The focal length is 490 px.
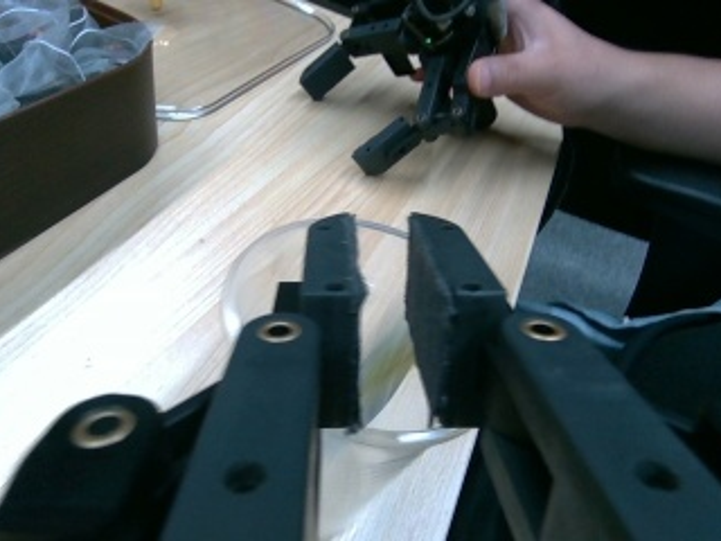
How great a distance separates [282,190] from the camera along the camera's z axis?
288 millimetres

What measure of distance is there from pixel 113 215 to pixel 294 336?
0.208m

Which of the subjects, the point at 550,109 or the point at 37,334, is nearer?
the point at 37,334

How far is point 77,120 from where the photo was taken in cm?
21.5

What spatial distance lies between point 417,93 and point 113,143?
0.261 m

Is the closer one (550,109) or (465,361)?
(465,361)

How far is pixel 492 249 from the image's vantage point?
0.977 feet

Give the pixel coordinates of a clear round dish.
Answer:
(257, 276)

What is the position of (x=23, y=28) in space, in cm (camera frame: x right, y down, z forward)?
(-16.4, -11.8, 23.0)

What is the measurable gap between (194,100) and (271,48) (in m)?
0.115

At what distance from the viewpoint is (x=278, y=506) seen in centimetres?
4.9

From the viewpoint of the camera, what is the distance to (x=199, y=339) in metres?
0.208

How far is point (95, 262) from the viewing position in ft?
0.732

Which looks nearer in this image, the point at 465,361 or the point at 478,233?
the point at 465,361

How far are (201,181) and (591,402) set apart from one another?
0.840ft

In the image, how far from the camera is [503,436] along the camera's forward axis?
0.262 ft

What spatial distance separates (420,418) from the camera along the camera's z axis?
8.10 inches

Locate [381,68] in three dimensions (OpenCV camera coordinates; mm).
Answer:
(19, -180, 435)
